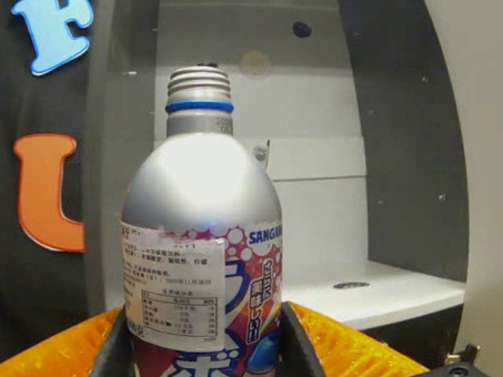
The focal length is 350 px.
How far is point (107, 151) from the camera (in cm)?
26.9
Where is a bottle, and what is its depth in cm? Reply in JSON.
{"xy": [202, 223], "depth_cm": 10.3}
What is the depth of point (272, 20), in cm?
60.6
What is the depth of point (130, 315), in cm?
11.3
